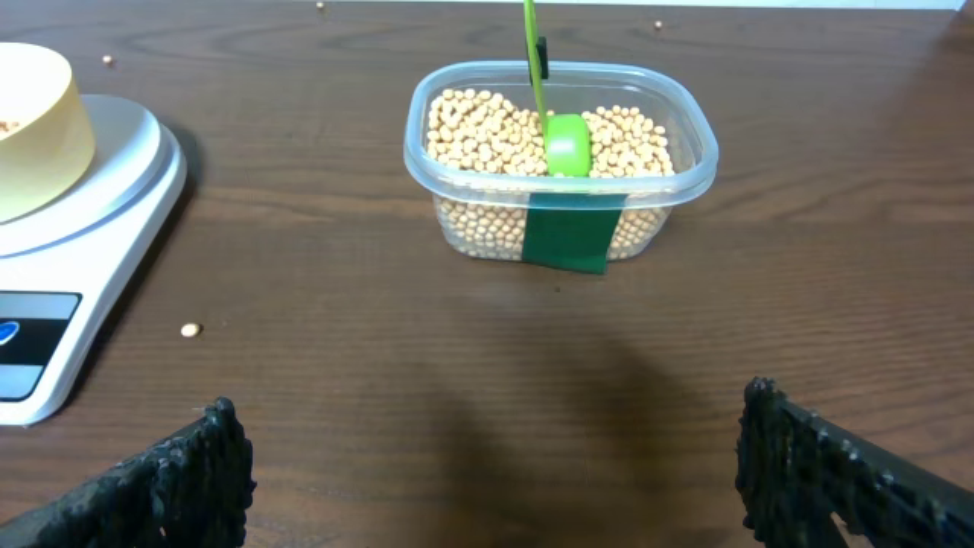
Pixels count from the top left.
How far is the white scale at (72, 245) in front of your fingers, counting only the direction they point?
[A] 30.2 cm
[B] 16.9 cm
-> B
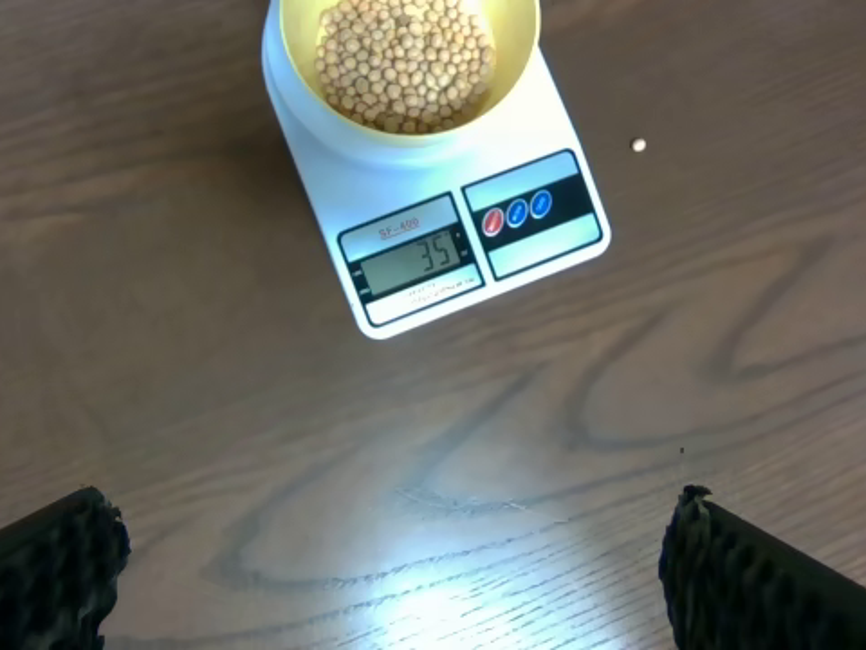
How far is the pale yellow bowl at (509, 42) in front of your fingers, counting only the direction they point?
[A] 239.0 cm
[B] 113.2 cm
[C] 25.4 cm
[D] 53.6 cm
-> C
